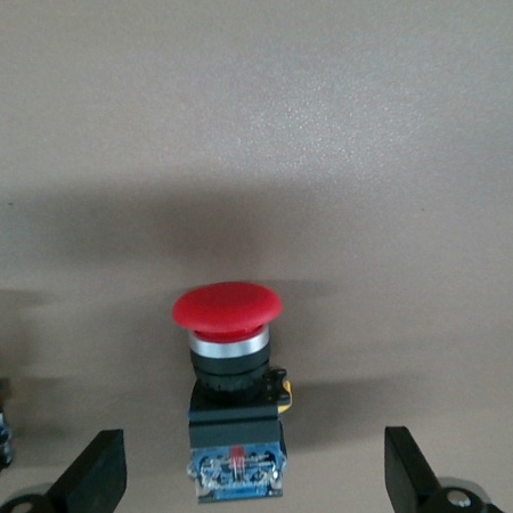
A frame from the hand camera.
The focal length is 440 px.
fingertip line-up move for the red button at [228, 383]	left 0.01 m and up 0.02 m
